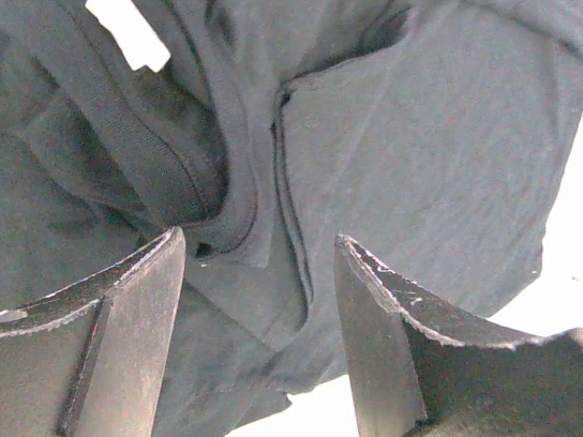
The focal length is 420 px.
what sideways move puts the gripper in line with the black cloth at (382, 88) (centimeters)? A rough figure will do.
From here, 7 cm to the right.
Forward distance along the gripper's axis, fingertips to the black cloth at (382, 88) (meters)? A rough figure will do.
It's 0.14 m.
